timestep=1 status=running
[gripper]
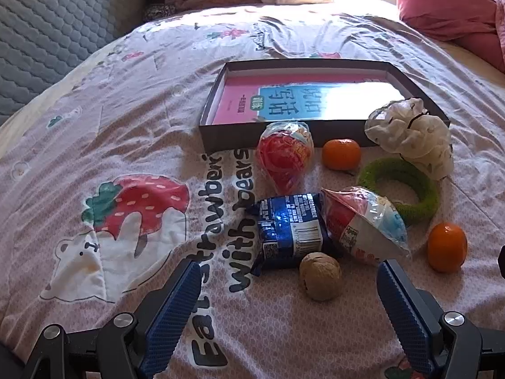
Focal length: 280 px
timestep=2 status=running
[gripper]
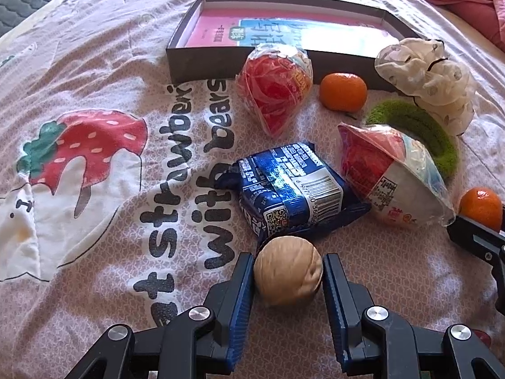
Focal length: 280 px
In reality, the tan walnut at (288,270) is 2.8 centimetres wide.
